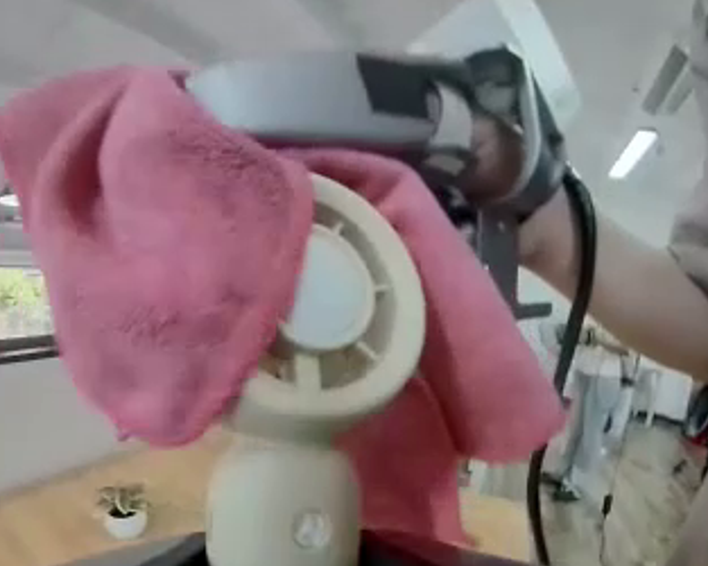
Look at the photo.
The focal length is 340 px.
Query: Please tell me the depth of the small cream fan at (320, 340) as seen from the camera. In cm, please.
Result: 7.4 centimeters
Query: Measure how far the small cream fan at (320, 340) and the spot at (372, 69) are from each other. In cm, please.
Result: 8.5 centimeters
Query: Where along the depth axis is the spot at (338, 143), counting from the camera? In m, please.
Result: 0.104 meters
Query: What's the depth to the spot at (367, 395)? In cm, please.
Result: 7.4 centimeters
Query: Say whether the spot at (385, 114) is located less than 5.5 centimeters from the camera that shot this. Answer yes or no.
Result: no
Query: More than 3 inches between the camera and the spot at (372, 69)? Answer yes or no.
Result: yes
